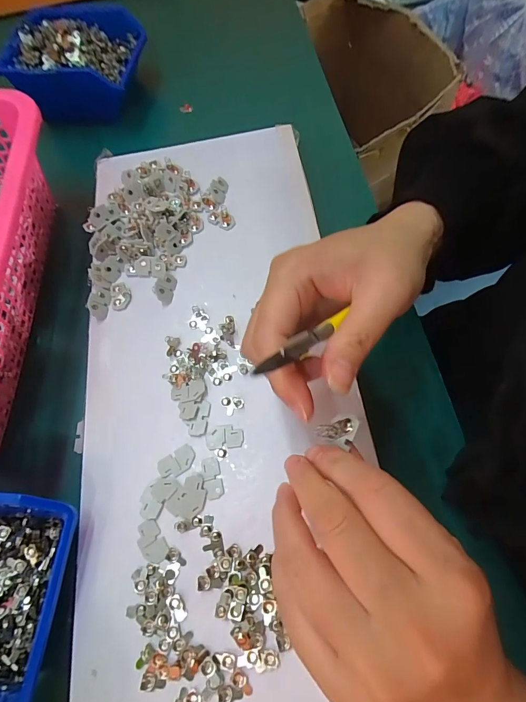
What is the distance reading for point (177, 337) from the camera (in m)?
0.291

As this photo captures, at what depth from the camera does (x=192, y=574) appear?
0.217m

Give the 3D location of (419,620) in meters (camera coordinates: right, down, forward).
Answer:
(0.051, 0.088, 0.111)

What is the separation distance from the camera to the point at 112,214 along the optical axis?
0.349 metres

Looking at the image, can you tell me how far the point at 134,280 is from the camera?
0.319 metres

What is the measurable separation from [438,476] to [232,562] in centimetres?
15.1

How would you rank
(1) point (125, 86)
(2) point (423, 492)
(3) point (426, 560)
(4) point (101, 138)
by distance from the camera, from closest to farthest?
(3) point (426, 560)
(2) point (423, 492)
(1) point (125, 86)
(4) point (101, 138)

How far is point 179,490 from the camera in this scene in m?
0.238

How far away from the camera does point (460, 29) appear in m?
1.138

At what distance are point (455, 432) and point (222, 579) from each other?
18.4 centimetres

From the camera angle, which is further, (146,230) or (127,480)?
(146,230)

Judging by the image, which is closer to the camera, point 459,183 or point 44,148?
point 459,183

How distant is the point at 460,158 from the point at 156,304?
0.829 ft

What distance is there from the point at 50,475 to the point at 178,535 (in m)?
0.163

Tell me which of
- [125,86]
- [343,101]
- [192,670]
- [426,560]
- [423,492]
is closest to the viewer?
[426,560]

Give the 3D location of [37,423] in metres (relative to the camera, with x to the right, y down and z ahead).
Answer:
(-0.205, 0.067, 0.326)

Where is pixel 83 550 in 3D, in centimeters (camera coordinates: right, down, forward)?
(-11.8, 13.2, 23.0)

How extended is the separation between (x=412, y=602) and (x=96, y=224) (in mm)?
367

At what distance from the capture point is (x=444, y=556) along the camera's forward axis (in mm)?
120

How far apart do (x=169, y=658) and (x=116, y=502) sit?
0.318ft

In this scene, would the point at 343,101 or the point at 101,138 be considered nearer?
the point at 101,138

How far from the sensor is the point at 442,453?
0.816 feet

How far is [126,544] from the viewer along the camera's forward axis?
0.228 metres
